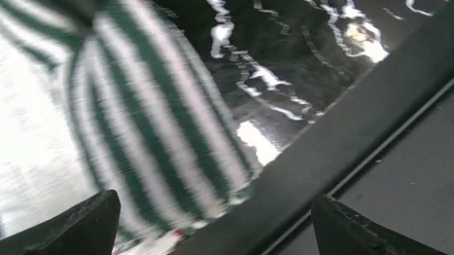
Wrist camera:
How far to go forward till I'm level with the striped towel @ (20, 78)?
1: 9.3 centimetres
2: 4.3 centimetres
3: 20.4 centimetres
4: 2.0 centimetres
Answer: 1
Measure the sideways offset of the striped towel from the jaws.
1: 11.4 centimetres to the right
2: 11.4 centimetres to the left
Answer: 2
